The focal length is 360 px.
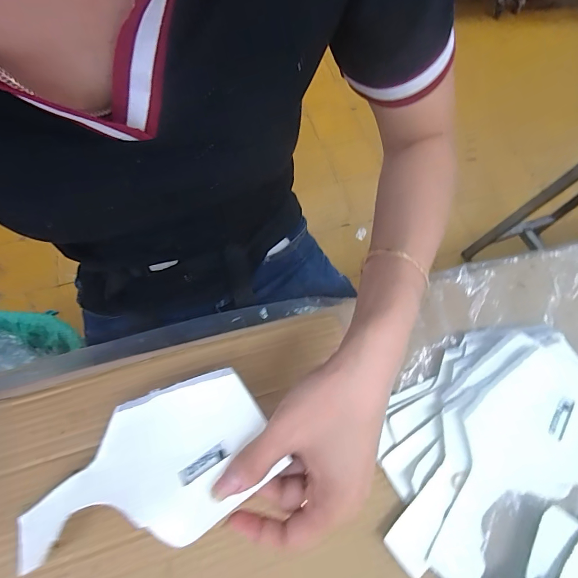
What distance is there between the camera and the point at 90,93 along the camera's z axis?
19.3 cm

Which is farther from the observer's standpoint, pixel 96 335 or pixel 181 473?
pixel 96 335

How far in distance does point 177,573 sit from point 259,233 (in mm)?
304

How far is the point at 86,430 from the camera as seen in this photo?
0.975 ft

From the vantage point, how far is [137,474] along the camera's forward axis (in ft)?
0.802

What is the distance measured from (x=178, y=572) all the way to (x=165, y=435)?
100 mm

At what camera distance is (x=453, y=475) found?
28.1cm

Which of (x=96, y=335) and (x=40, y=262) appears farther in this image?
(x=40, y=262)

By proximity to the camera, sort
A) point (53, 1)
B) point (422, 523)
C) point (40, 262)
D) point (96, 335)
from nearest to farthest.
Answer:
1. point (53, 1)
2. point (422, 523)
3. point (96, 335)
4. point (40, 262)

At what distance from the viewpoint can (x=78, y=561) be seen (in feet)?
0.846

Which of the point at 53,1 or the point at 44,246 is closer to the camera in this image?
the point at 53,1

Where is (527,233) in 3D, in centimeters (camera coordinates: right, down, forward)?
(77.4, -17.9, 115.3)

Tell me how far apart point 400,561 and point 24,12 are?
38.4 centimetres

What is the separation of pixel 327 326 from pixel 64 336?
59.5 centimetres

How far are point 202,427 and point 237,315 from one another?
0.429ft

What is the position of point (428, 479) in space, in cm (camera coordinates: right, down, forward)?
(10.8, 14.7, 28.4)

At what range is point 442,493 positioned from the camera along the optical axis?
0.279 metres

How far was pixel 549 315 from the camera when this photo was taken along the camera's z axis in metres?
0.358

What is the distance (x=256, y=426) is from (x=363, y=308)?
0.331 ft

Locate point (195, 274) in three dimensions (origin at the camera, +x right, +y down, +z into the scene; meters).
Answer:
(-0.100, -0.016, 0.397)

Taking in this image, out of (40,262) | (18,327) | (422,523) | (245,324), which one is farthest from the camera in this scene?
(40,262)

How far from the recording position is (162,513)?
9.03 inches

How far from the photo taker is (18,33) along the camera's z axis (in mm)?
165
